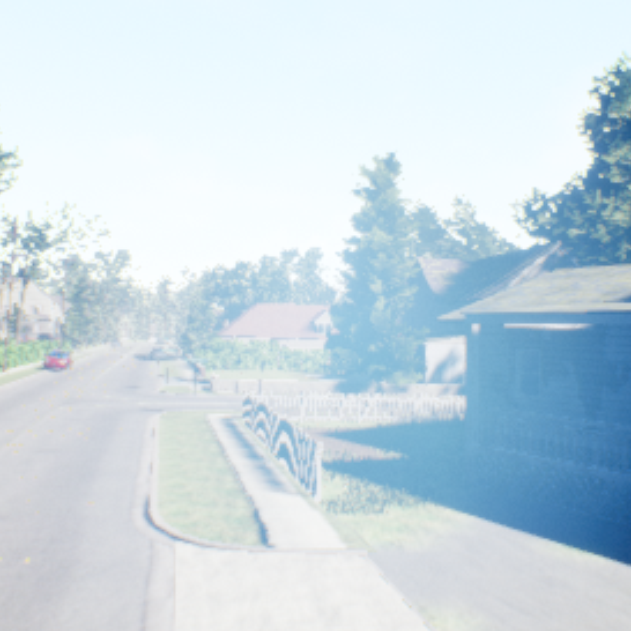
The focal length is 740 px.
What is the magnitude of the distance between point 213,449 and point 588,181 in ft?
153

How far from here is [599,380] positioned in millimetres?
22030

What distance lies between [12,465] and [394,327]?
34397mm

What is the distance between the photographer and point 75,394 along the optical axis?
1627 inches

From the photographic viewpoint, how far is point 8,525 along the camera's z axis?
13.8 metres

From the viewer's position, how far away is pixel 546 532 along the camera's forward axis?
14764 mm

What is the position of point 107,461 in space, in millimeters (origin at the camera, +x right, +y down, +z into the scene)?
(-5745, 3954, 20913)

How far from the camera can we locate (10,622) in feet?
30.7

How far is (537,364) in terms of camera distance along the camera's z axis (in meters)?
24.4

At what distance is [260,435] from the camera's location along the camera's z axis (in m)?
25.8

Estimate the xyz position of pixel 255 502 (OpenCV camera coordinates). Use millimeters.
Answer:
(-1261, 3890, 15994)

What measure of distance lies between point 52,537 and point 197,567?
3056 millimetres

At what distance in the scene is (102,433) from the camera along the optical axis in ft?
86.5

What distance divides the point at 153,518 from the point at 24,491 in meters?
4.13

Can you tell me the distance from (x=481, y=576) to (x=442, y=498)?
18.4 feet

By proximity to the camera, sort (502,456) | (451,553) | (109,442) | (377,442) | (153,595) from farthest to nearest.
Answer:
(377,442) → (109,442) → (502,456) → (451,553) → (153,595)

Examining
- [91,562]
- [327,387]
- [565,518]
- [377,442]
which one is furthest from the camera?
[327,387]

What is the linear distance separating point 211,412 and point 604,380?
17672 mm

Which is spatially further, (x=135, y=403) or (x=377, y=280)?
(x=377, y=280)

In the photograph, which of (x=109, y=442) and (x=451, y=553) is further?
(x=109, y=442)

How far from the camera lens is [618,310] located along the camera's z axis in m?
15.6

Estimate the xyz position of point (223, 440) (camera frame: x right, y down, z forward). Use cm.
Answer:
(-306, 406, 2503)

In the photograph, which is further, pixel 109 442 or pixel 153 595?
pixel 109 442
